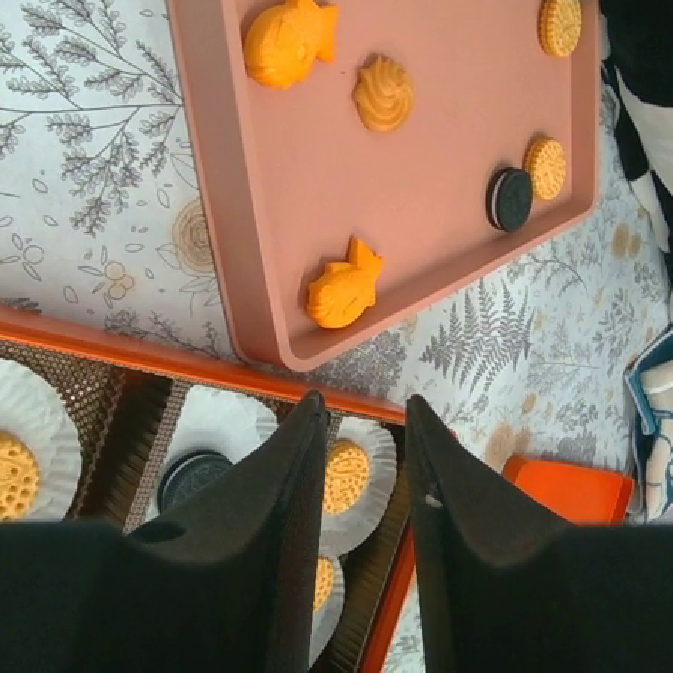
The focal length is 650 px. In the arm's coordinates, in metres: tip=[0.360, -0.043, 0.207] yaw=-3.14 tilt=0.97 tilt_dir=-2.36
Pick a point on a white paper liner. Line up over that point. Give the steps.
White paper liner: pixel (3, 398)
Going straight down, the gripper lands at: (43, 282)
Gap right in the image ≈ -0.024 m
Gap up in the image ≈ -0.045 m
Image right, in the arm's axes = (cos(yaw), sin(yaw)) = (cos(-3.14), sin(-3.14)) = (-1.000, -0.002)
Image up, in the arm's axes = (-sin(yaw), cos(yaw)) = (0.002, -1.000)
Move = gap right * image right + gap up * image up = -0.024 * (-1.000, -0.002) + (-0.045) * (0.002, -1.000) = (0.024, 0.045) m
Target = tip + move = (0.360, -0.043) + (0.024, 0.045) = (0.384, 0.002) m
Length of the move = sqrt(0.024^2 + 0.045^2) = 0.051 m
Already lined up (within 0.02 m)? 0.051 >= 0.02, so no
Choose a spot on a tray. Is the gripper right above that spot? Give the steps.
Tray: pixel (309, 179)
Going straight down, the gripper lands at: (43, 282)
Gap right in the image ≈ 0.134 m
Gap up in the image ≈ 0.041 m
Image right, in the arm's axes = (cos(yaw), sin(yaw)) = (cos(-3.14), sin(-3.14)) = (-1.000, -0.002)
Image up, in the arm's axes = (-sin(yaw), cos(yaw)) = (0.002, -1.000)
Move = gap right * image right + gap up * image up = 0.134 * (-1.000, -0.002) + 0.041 * (0.002, -1.000) = (-0.134, -0.041) m
Target = tip + move = (0.360, -0.043) + (-0.134, -0.041) = (0.226, -0.084) m
Length of the move = sqrt((-0.134)^2 + (-0.041)^2) = 0.140 m
Lined up (within 0.02 m)? 0.140 >= 0.02, so no
